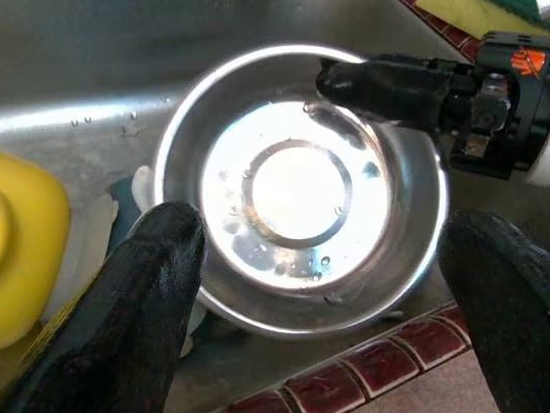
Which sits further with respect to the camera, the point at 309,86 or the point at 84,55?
the point at 84,55

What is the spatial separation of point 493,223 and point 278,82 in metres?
0.15

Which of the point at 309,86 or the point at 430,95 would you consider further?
the point at 309,86

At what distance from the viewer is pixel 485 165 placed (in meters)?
0.17

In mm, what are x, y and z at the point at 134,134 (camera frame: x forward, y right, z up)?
(369, -124, 64)

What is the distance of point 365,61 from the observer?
19.7cm

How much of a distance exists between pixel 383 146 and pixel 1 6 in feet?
0.88

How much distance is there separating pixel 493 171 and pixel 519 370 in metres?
0.12

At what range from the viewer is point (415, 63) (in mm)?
180

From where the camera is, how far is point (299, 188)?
20.6cm

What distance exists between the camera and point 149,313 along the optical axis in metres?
0.07

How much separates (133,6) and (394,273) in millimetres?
272

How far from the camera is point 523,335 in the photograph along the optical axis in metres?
0.07

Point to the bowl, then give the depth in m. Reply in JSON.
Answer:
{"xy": [295, 183], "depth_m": 0.206}

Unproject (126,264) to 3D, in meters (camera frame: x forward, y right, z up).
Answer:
(0.073, -0.026, -0.010)

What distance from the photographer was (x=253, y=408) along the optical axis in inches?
4.57

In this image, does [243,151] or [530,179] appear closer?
[530,179]

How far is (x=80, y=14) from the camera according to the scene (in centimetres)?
30.1
